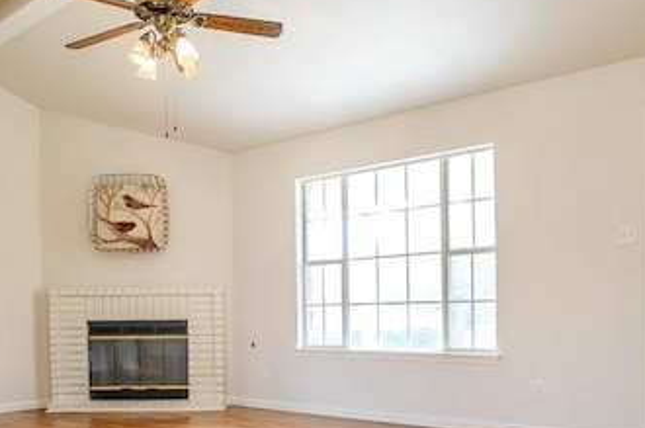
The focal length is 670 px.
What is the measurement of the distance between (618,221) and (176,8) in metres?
3.06

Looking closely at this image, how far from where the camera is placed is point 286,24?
4.44m

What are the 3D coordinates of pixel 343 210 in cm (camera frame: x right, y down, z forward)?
(18, -2, 609)

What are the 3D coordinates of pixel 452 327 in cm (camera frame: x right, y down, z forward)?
(101, 89, 525)

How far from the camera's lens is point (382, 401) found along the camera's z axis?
17.9ft

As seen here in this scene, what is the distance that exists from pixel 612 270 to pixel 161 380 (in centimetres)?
392

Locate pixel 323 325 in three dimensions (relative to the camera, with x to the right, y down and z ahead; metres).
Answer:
(0.01, 1.03, 6.12)

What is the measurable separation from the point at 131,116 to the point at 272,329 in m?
2.36

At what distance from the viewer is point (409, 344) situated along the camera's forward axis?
5472mm

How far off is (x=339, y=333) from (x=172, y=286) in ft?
5.51

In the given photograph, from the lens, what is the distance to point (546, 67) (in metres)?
4.72

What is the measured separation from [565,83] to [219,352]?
3.68 metres

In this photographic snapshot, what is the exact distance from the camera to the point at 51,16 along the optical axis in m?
4.68

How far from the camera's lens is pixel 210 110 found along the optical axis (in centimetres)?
586

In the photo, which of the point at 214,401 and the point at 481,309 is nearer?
the point at 481,309

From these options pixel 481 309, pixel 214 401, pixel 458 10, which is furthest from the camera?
pixel 214 401

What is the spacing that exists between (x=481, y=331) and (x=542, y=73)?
186 cm

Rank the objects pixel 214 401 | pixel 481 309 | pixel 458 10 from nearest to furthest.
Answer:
pixel 458 10 < pixel 481 309 < pixel 214 401

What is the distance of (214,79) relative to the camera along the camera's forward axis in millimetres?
5323

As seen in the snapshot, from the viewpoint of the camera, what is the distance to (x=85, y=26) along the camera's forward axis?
469cm

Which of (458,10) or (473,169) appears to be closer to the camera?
(458,10)

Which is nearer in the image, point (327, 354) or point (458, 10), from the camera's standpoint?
point (458, 10)

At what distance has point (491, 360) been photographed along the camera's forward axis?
16.1ft
